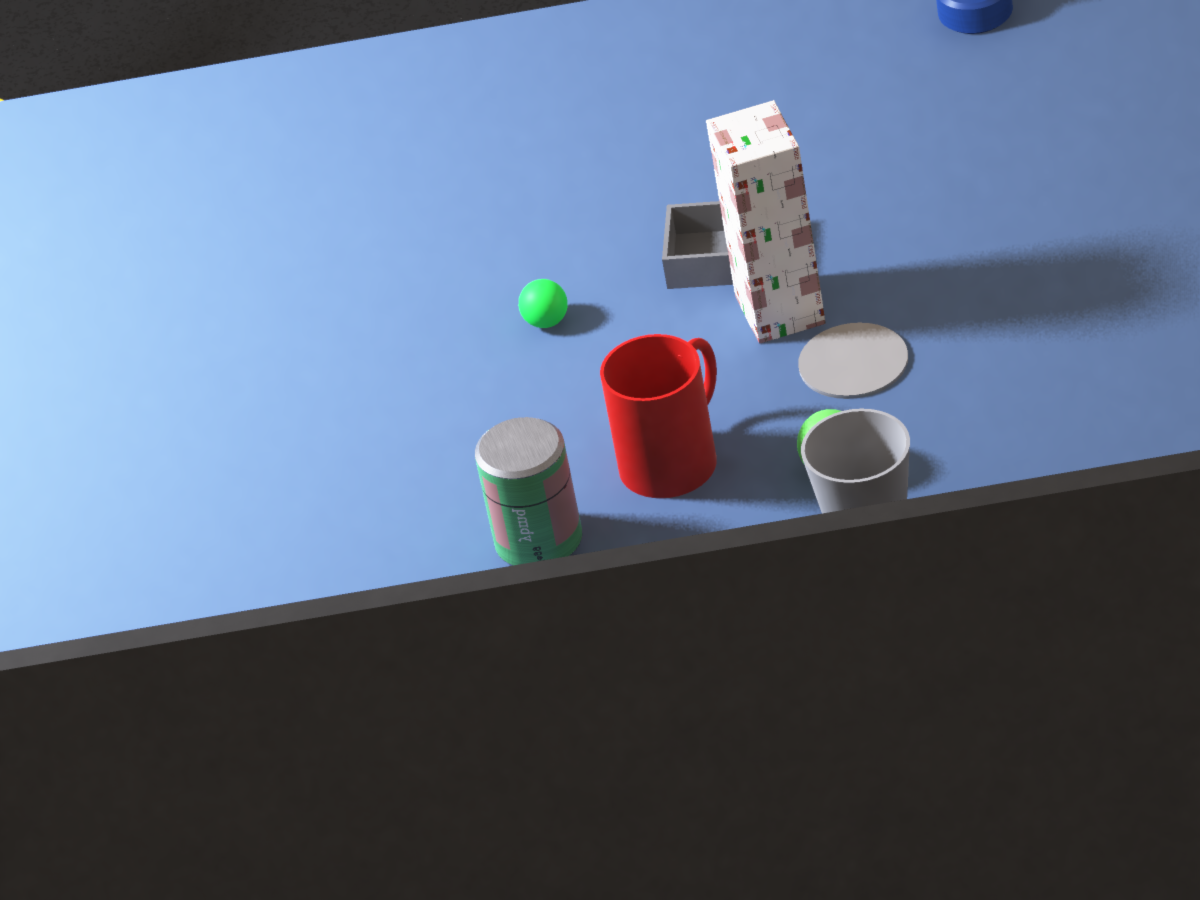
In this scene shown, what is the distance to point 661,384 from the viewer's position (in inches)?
157.86

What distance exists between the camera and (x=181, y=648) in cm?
345.9

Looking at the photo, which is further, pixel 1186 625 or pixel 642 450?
pixel 642 450

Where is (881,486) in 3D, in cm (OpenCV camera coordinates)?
(22.7, 2.9, 383.7)

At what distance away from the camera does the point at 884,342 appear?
4089 mm

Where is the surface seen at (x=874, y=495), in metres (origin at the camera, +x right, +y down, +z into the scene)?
(0.221, 0.037, 3.842)

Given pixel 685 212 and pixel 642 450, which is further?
pixel 685 212

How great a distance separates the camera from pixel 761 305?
409.0 centimetres

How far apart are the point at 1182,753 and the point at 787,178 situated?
2.187 ft

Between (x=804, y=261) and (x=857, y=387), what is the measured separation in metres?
0.119

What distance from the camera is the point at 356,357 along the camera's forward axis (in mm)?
4183

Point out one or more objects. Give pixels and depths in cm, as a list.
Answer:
- ball [543,303]: 414.5 cm
- box [766,221]: 403.4 cm

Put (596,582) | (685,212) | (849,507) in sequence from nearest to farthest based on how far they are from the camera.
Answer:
(596,582) < (849,507) < (685,212)

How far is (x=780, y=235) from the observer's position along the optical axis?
4.048 m

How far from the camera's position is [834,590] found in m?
3.478

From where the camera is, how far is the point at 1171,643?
354.4 cm

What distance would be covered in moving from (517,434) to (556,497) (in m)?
0.061

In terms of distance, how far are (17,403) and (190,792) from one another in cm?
74.3
